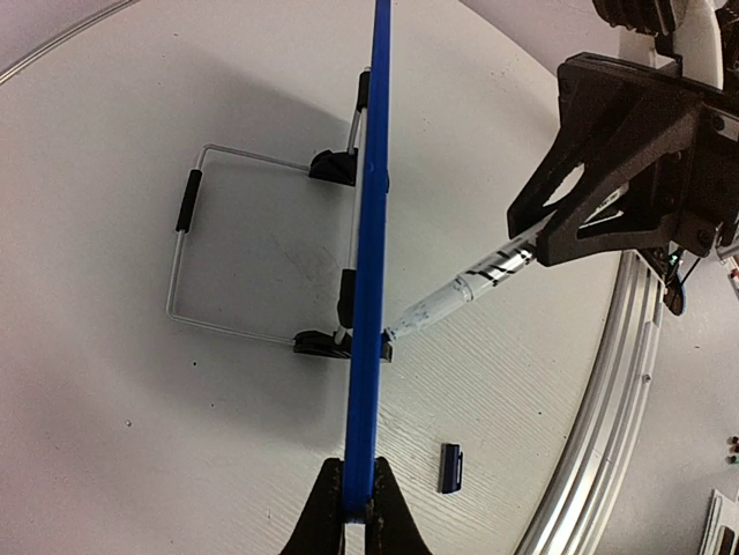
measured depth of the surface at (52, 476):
0.194 meters
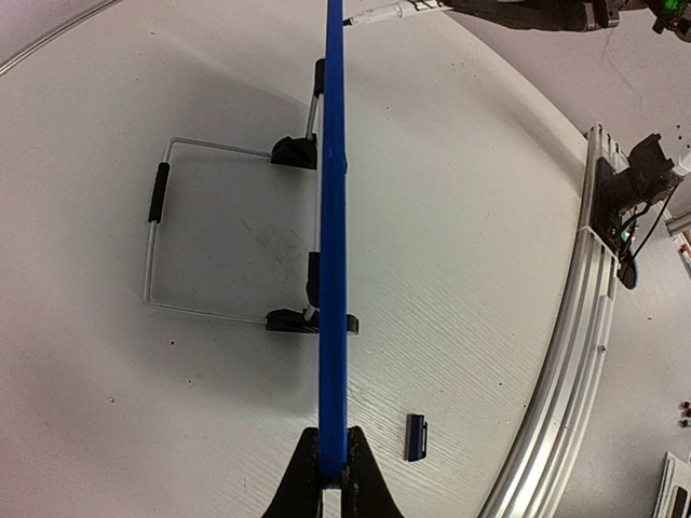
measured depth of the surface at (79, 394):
0.219 meters
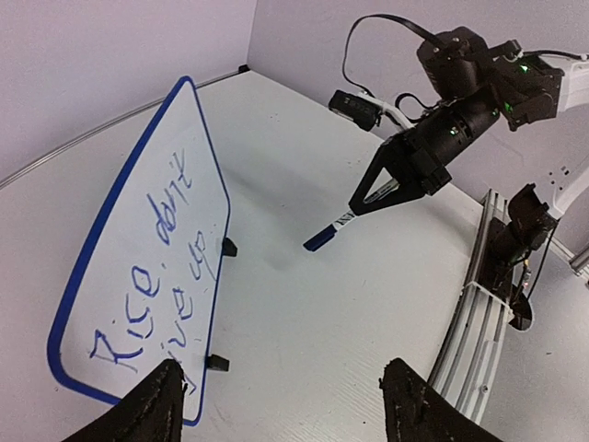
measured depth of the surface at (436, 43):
0.250 meters
